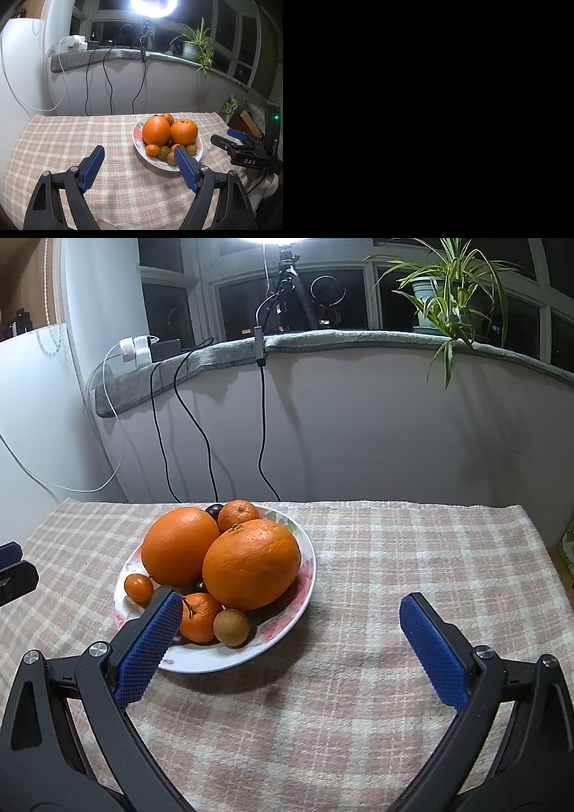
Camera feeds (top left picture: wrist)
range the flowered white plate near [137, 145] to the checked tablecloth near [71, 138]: 17.5 cm
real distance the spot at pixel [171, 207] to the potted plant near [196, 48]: 66.9 cm
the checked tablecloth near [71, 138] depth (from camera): 23.9 cm
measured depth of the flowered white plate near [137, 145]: 22.1 cm
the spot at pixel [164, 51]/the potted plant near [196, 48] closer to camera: The potted plant near [196, 48]
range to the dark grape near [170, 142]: 24.2 cm
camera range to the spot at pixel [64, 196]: 12.3 cm
